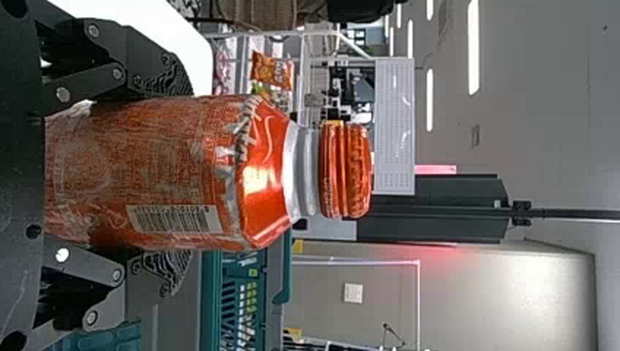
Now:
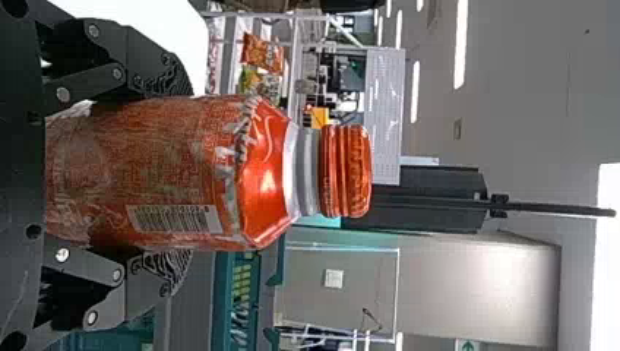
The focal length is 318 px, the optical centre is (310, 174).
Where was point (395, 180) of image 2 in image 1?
[410, 190]
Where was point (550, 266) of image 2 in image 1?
[585, 276]
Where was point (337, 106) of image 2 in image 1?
[351, 118]
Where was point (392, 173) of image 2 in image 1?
[407, 182]
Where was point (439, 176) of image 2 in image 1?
[456, 183]
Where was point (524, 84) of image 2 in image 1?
[542, 85]
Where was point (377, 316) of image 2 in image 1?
[399, 332]
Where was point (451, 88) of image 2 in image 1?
[466, 94]
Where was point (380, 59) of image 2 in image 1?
[389, 68]
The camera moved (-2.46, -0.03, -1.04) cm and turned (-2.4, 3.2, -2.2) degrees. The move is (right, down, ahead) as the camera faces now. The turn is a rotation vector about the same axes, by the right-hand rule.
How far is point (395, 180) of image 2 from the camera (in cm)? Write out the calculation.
Match in image 1: (410, 190)
Lens distortion: small
Without the rotation = (410, 190) rotated by (2.4, -3.2, 2.2) degrees = (390, 180)
Shift in x = 390 - 395 = -5 px, too small to triangulate
Depth ≈ 155.5 cm
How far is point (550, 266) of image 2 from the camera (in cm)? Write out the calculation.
Match in image 1: (585, 276)
Lens distortion: small
Without the rotation = (585, 276) rotated by (2.4, -3.2, 2.2) degrees = (549, 267)
Shift in x = 549 - 550 = -1 px, too small to triangulate
Depth ≈ 215.6 cm
